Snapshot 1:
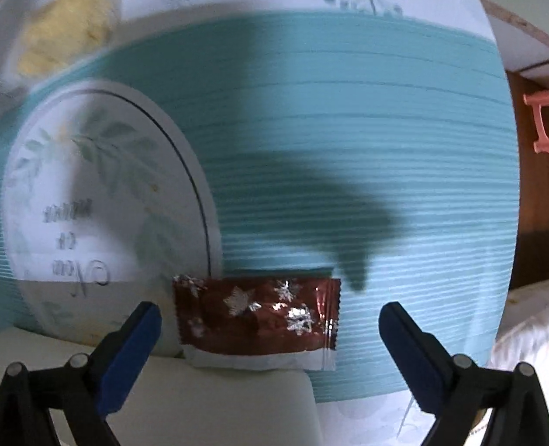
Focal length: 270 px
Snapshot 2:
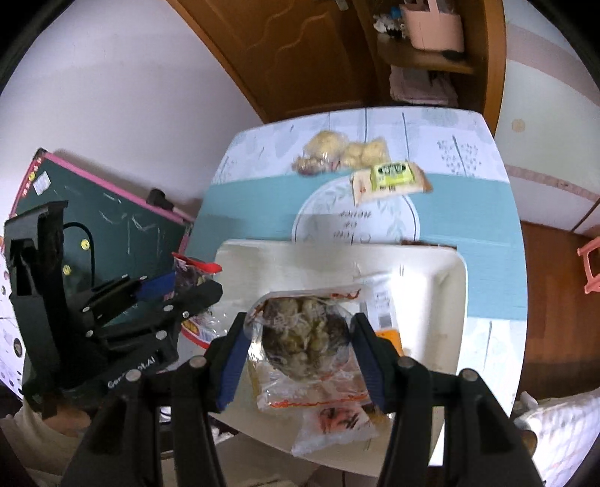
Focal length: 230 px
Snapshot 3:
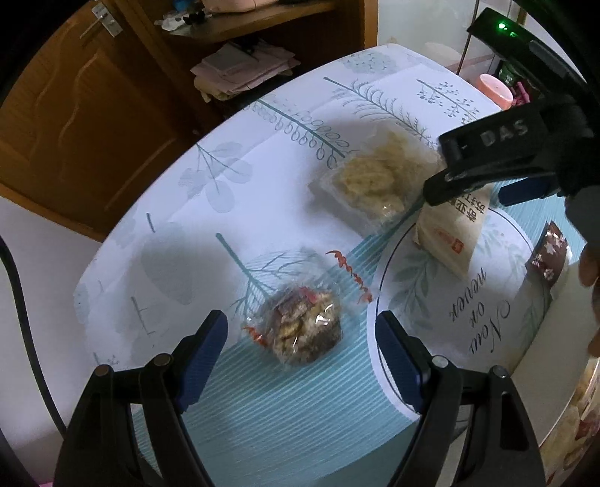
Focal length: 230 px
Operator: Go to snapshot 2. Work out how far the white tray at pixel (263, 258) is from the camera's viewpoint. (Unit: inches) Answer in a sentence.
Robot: The white tray at pixel (263, 258) sits 13 in from the camera.
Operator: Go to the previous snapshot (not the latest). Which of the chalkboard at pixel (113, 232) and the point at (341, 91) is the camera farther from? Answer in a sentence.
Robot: Between the chalkboard at pixel (113, 232) and the point at (341, 91), the more distant from the lens is the point at (341, 91).
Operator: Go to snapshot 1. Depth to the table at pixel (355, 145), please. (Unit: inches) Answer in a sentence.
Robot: The table at pixel (355, 145) appears at a camera distance of 5 in.
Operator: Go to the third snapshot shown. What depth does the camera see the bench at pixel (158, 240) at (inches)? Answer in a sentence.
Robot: Relative to the camera, the bench at pixel (158, 240) sits at a depth of 8 in.
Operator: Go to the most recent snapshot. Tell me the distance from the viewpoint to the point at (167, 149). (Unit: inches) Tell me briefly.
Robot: The scene depth at the point at (167, 149) is 35 in.
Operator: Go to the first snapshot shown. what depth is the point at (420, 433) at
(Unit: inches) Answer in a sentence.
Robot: The camera sees the point at (420, 433) at a depth of 6 in.
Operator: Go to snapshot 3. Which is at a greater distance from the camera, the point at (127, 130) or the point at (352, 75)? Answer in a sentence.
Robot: Of the point at (127, 130) and the point at (352, 75), the camera is farther from the point at (127, 130).
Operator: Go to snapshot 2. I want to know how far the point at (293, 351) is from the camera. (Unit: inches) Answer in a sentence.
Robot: Measured from the camera, the point at (293, 351) is 4 in away.
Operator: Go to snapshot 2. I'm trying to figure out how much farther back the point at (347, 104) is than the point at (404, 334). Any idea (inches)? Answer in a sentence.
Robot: The depth of the point at (347, 104) minus the depth of the point at (404, 334) comes out to 36 in.
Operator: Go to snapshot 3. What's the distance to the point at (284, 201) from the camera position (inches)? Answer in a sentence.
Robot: Along the camera's viewing axis, the point at (284, 201) is 7 in out.
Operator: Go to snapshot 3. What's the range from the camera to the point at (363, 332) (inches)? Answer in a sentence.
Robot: The estimated depth of the point at (363, 332) from the camera is 6 in.
